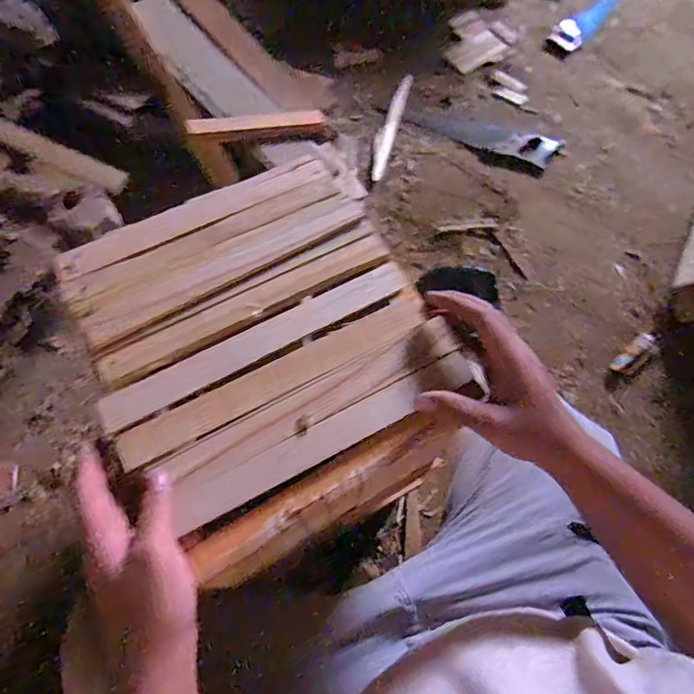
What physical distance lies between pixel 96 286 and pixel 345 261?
242 mm

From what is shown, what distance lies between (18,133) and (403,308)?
90.9cm

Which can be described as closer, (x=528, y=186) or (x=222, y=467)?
(x=222, y=467)

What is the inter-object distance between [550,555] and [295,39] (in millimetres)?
1409

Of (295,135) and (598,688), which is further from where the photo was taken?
(295,135)

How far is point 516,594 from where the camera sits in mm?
515

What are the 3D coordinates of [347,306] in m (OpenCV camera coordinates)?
(0.000, -0.040, 0.461)

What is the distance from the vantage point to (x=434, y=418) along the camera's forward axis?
39.3cm

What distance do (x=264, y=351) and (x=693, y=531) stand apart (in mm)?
391

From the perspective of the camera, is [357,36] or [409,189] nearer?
[409,189]

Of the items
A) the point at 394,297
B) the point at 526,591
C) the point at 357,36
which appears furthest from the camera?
the point at 357,36

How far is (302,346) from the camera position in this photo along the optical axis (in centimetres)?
43.6

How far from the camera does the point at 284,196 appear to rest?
1.670ft

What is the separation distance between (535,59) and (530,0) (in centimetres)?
19.6

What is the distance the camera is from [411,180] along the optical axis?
1155 millimetres

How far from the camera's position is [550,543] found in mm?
529

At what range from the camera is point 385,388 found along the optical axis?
0.421m

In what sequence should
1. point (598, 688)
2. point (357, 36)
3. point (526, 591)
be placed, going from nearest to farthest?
point (598, 688), point (526, 591), point (357, 36)

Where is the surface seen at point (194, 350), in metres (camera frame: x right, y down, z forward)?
(-0.141, 0.003, 0.434)

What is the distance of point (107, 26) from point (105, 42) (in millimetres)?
32

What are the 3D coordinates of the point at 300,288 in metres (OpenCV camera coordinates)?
(-0.046, -0.058, 0.463)

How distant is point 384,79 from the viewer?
4.423 ft

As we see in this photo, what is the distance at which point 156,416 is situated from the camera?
0.384 meters
